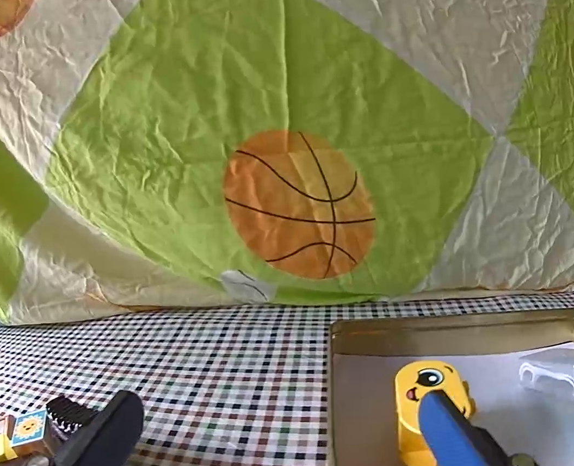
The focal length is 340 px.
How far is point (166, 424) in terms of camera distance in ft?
0.689

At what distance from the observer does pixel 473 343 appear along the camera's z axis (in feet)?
0.830

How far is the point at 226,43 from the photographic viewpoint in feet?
1.001

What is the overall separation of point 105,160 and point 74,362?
228 millimetres

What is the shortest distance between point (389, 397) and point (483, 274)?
23.7 cm

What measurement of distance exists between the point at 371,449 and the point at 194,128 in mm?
323

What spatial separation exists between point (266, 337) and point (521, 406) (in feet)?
0.834

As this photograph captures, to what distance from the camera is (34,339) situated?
350mm

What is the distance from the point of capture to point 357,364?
255 mm

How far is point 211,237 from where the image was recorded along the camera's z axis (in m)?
0.348

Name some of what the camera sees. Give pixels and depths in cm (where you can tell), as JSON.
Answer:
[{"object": "yellow smiley-face block", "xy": [420, 389]}, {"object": "black clip", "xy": [68, 414], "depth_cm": 16.3}, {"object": "gold metal tray", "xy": [453, 324], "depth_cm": 25.2}]

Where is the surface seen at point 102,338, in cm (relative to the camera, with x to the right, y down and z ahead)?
(-22.7, 12.0, 34.7)

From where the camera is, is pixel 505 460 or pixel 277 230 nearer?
pixel 505 460

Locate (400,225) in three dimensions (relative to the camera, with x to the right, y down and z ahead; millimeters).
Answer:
(122, -11, 346)

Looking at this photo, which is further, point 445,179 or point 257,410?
point 445,179

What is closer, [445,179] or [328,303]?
[445,179]

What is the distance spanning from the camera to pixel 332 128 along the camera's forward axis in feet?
1.068

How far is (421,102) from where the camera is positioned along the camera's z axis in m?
0.320
